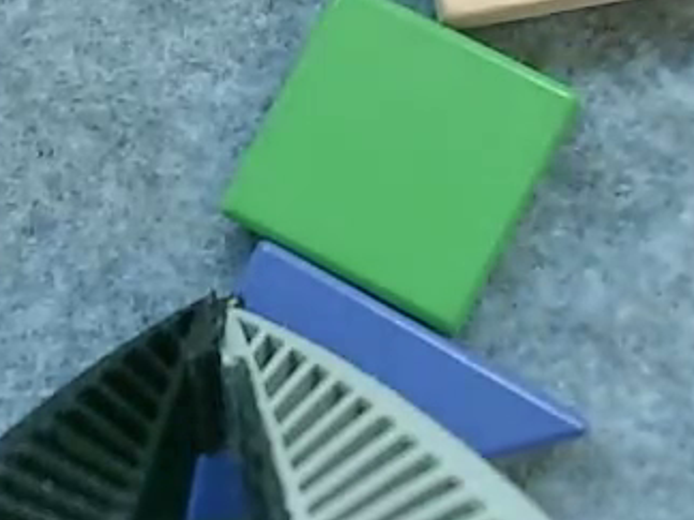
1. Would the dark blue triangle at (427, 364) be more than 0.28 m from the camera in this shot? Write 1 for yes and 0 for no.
0
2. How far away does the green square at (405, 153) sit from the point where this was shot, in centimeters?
13 cm
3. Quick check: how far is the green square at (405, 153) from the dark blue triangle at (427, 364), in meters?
0.03 m
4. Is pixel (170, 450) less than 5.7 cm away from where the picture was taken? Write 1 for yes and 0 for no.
0
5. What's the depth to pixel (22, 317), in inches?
5 in
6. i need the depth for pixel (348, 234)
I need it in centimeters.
13 cm
